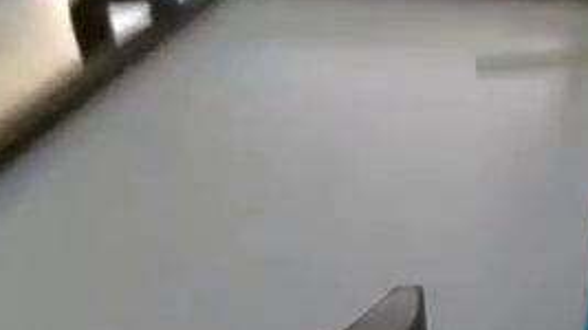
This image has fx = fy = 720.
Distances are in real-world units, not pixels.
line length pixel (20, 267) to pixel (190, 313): 10.5 centimetres
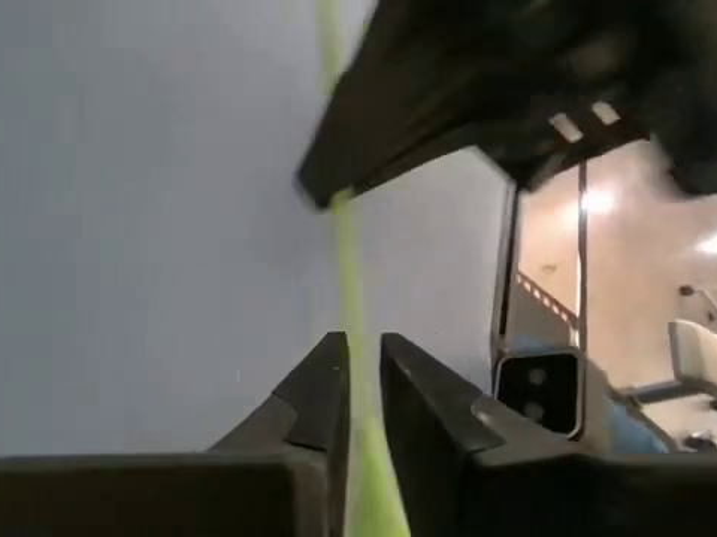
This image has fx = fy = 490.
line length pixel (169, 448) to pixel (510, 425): 13.0 centimetres
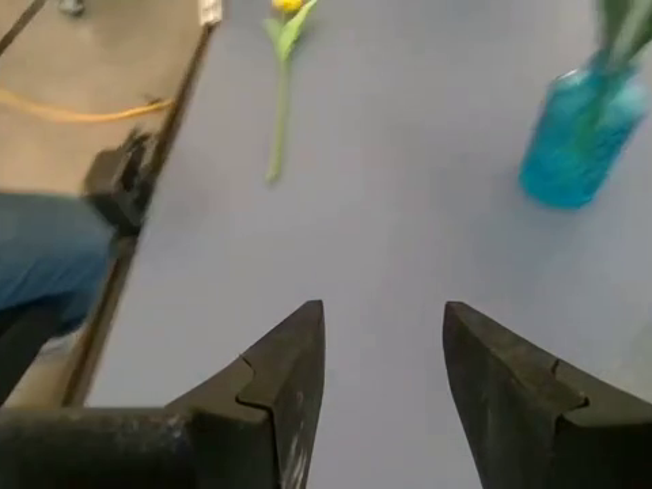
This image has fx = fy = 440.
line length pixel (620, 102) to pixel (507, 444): 29.2 centimetres
